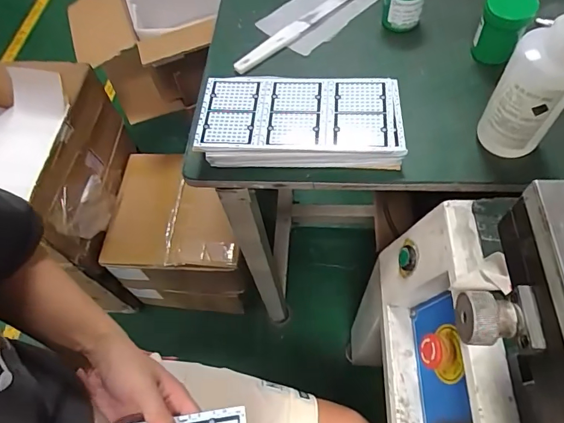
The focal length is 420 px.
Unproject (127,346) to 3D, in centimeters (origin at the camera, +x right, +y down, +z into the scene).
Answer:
(-15.7, 13.7, 42.3)

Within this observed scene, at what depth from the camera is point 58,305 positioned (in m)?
0.429

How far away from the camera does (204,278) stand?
0.971 m

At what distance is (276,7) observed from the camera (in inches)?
27.83

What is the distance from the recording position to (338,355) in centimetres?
109.4

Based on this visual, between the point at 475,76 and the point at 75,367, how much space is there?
26.02 inches

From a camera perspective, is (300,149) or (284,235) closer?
(300,149)

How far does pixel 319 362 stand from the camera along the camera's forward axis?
1.091 metres

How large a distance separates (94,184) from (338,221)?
665 millimetres

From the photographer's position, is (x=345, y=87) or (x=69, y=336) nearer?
(x=69, y=336)

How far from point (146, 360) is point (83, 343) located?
6.8 centimetres

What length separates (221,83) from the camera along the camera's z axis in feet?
1.880

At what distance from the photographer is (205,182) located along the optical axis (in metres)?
0.548

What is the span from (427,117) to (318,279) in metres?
0.747

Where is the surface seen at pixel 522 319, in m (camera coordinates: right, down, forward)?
(0.153, 0.069, 0.263)

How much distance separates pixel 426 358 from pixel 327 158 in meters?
0.263

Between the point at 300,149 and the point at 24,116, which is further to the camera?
the point at 24,116

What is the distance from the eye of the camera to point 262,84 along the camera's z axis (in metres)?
0.562

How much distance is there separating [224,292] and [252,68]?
593 mm

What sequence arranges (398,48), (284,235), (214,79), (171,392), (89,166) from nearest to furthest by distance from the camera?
(171,392)
(214,79)
(398,48)
(89,166)
(284,235)

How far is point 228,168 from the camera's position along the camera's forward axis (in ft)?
1.791

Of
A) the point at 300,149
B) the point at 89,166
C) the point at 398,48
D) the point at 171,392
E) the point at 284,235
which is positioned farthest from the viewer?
the point at 284,235

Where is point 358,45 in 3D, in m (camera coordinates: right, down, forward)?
(0.123, -0.267, 0.666)
